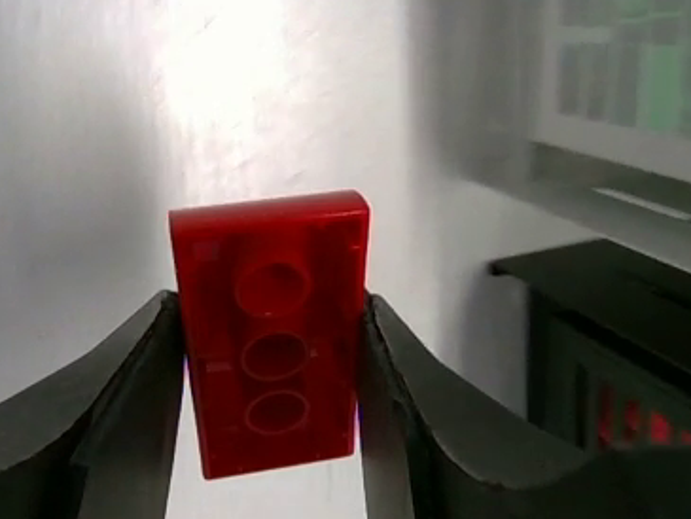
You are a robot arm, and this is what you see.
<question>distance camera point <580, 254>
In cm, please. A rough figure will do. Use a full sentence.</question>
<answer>Point <580, 254> appears at a camera distance of 30 centimetres.</answer>
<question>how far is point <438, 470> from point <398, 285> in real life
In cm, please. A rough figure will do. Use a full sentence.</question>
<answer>The direct distance between point <398, 285> and point <438, 470> works out to 22 centimetres.</answer>
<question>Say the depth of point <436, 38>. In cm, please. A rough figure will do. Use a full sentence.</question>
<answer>Along the camera's viewing axis, point <436, 38> is 27 centimetres out.</answer>
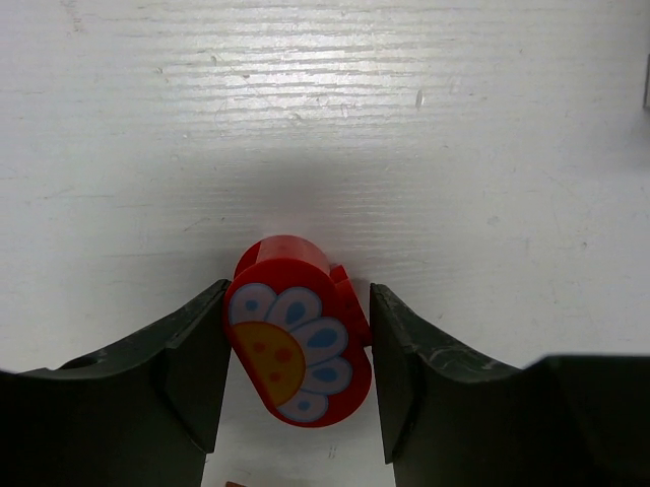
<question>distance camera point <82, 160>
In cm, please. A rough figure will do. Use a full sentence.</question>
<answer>Point <82, 160> appears at a camera distance of 14 centimetres.</answer>
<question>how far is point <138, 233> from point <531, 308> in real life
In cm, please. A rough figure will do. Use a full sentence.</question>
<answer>The direct distance between point <531, 308> and point <138, 233> works out to 16 centimetres.</answer>
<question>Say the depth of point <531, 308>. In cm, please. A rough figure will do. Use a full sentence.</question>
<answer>Along the camera's viewing axis, point <531, 308> is 17 centimetres out.</answer>
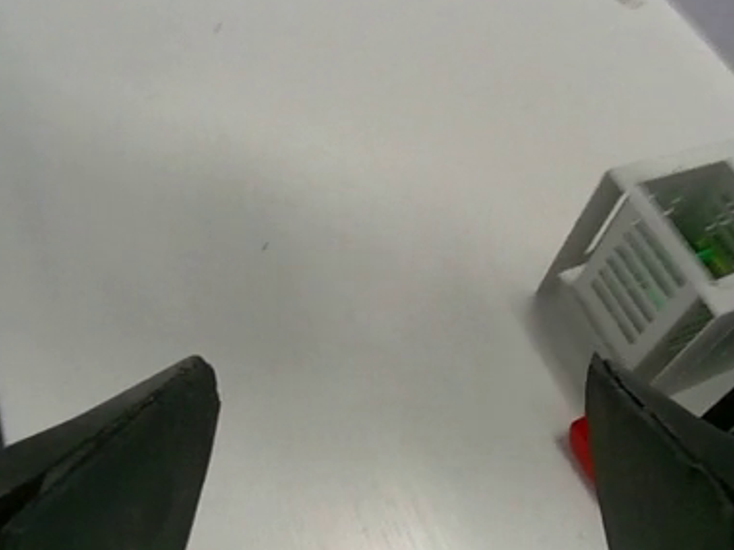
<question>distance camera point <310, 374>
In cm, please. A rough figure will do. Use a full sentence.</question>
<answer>Point <310, 374> appears at a camera distance of 47 centimetres.</answer>
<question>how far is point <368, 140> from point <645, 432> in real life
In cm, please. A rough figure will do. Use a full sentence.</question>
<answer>The direct distance between point <645, 432> and point <368, 140> works out to 52 centimetres.</answer>
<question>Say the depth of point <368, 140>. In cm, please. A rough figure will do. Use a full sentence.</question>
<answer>Along the camera's viewing axis, point <368, 140> is 60 centimetres out.</answer>
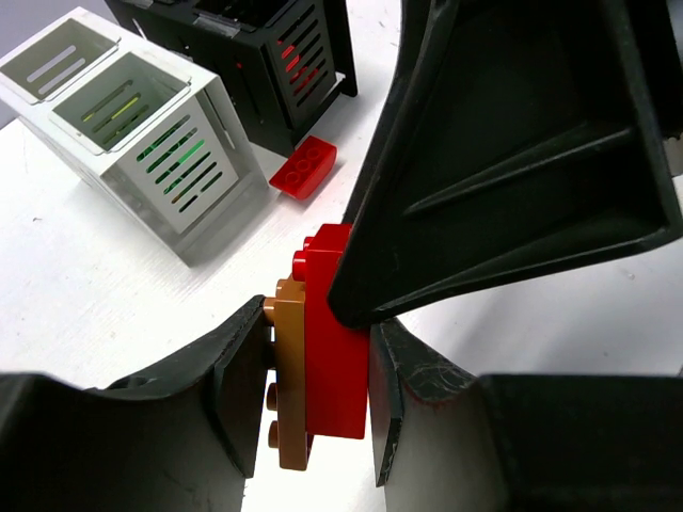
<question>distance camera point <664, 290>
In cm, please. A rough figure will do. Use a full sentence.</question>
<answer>Point <664, 290> appears at a camera distance of 30 centimetres.</answer>
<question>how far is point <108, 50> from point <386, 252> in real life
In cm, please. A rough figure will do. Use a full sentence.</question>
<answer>The direct distance between point <386, 252> and point <108, 50> works out to 37 centimetres.</answer>
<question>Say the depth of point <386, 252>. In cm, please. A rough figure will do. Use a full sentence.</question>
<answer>Along the camera's viewing axis, point <386, 252> is 11 centimetres out.</answer>
